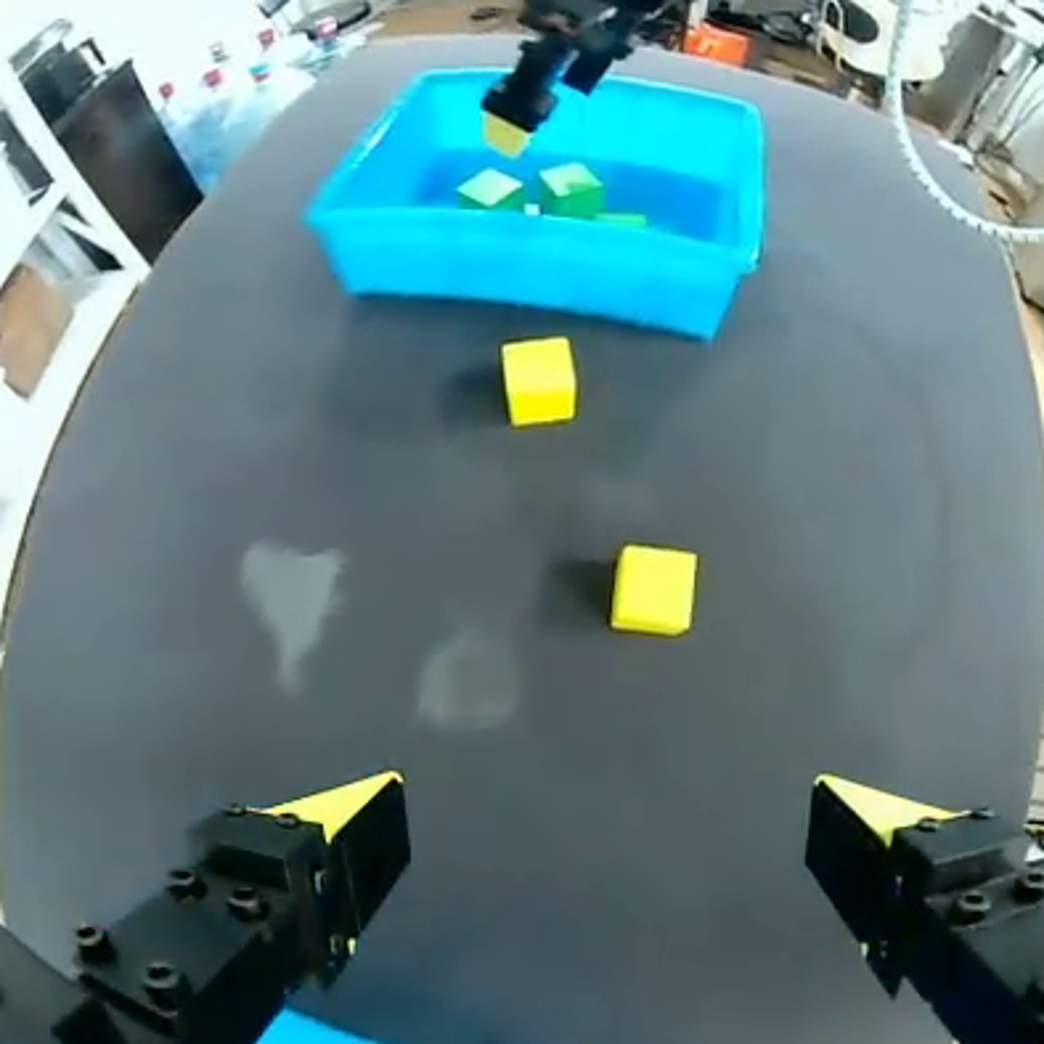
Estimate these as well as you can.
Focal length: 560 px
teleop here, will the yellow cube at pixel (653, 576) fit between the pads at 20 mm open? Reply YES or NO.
NO
